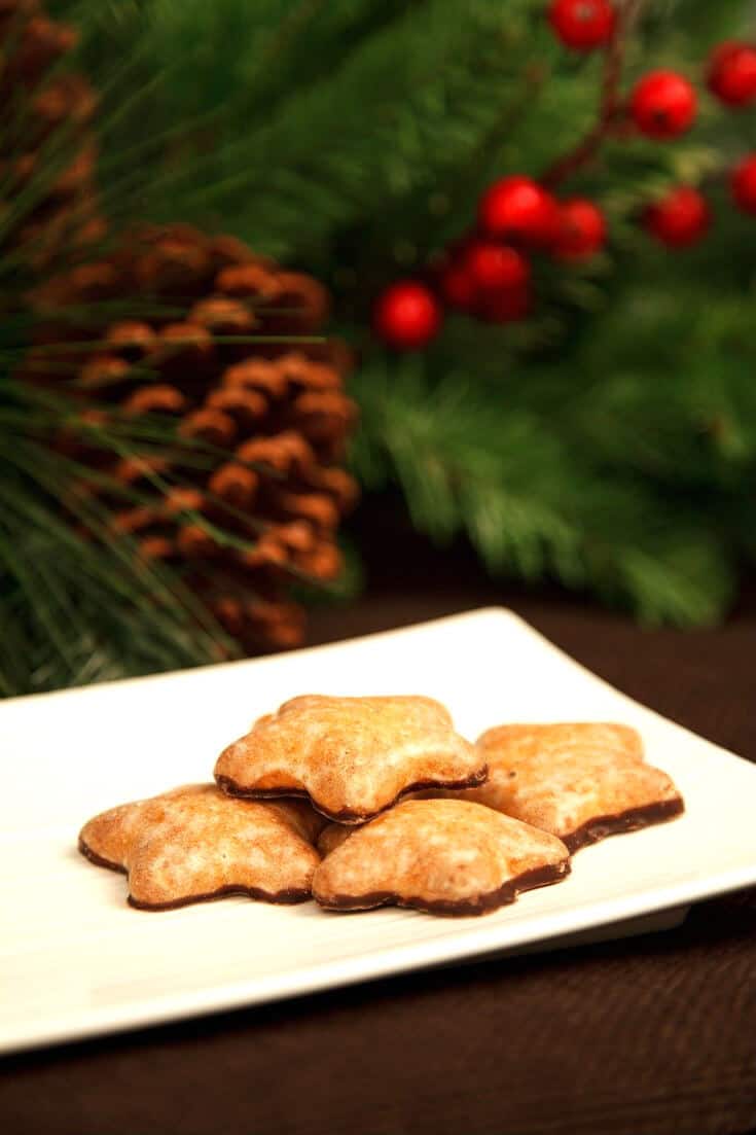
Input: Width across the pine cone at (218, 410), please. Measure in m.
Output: 0.064 metres
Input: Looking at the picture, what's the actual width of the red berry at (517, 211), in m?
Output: 0.016 metres
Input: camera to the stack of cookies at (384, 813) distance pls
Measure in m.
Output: 0.373 metres
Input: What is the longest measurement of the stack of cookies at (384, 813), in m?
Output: 0.105 metres
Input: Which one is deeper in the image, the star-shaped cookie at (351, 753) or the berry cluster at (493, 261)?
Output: The berry cluster
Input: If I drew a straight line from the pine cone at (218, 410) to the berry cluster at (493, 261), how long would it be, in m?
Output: 0.090 metres
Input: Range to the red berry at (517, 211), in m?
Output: 0.520 metres
